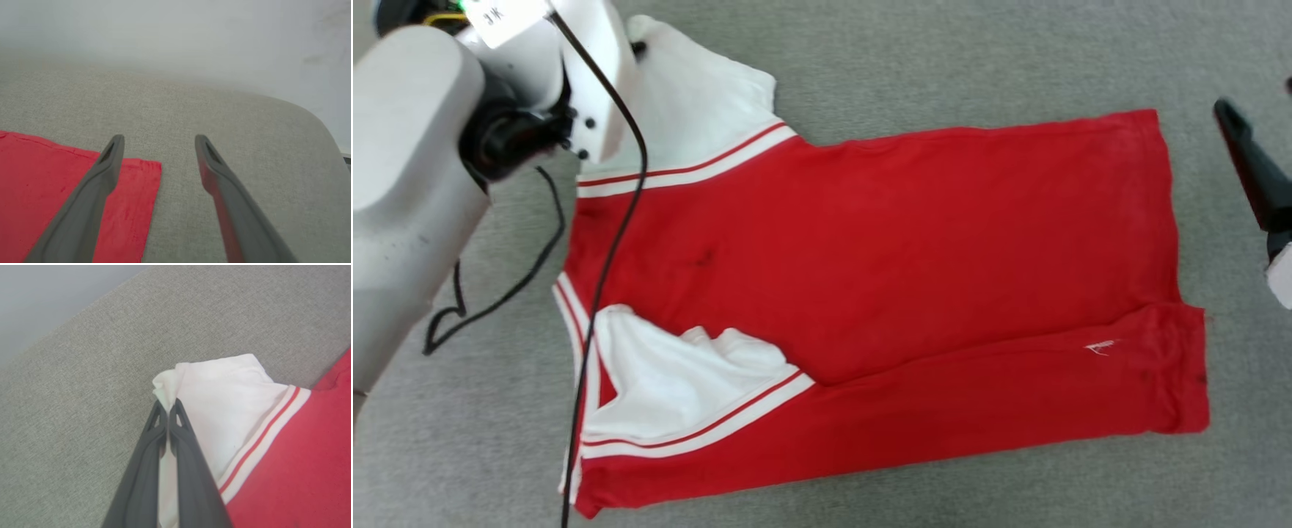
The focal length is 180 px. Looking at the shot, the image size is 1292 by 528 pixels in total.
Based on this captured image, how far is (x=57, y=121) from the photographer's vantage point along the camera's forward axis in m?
0.23

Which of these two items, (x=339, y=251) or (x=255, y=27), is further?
(x=255, y=27)

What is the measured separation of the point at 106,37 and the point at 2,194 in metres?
0.40

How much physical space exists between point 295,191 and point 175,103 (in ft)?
0.67

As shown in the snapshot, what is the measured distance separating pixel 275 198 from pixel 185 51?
36.4 cm

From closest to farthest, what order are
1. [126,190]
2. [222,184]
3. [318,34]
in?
[222,184]
[126,190]
[318,34]

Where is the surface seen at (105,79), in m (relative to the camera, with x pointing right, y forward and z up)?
(-0.124, 0.303, 0.092)

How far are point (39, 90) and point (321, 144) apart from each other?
1.511 feet

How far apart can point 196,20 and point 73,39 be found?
0.32 metres

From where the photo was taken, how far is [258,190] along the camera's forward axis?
0.23 metres

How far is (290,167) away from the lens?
258 millimetres

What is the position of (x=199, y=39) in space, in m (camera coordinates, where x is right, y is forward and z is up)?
(0.054, 0.412, 0.214)

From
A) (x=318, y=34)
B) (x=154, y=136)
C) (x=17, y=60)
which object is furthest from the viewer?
(x=318, y=34)

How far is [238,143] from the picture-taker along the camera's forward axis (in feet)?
0.86

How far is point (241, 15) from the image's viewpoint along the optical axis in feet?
1.20

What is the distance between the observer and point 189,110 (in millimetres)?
287

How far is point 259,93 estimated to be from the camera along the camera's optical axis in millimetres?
510

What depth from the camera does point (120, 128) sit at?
0.24 meters

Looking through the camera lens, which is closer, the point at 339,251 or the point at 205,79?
the point at 339,251

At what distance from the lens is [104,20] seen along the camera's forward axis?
0.40 m

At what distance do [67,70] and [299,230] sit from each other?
41.6 centimetres

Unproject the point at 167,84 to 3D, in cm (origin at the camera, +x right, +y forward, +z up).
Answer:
(-1.5, 32.5, 8.7)

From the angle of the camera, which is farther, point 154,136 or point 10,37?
point 10,37
